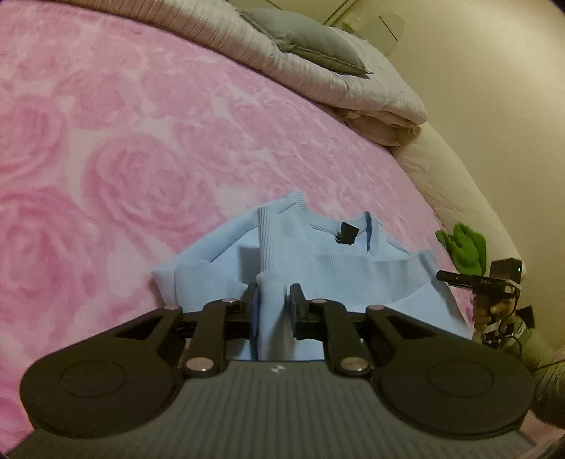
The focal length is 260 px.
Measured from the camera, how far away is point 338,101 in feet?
2.664

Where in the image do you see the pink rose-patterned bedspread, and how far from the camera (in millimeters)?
(148, 148), 223 millimeters

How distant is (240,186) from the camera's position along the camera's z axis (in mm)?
284

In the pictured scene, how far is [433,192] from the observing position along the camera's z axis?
41.39 inches

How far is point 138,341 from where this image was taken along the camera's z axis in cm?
6.5

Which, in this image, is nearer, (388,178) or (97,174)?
(97,174)

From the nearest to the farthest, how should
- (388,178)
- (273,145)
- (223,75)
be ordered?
(273,145) < (223,75) < (388,178)

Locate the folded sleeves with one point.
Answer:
(279, 226)

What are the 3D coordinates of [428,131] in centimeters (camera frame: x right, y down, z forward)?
(76.5, -49.9, 111.3)

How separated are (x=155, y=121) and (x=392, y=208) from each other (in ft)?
1.928

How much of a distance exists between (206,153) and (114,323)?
0.213 metres

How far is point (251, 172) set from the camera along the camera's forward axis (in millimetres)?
317

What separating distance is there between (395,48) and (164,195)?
74.42 inches

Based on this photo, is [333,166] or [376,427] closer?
[376,427]

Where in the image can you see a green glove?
[463, 247]

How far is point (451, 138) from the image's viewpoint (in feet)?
3.646

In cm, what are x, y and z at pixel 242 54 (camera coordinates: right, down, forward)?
(-8.8, -44.9, 56.5)

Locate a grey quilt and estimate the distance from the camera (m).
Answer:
(318, 71), 0.702 m

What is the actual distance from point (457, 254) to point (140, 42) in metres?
1.065

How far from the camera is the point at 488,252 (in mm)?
856

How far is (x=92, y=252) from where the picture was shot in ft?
0.434
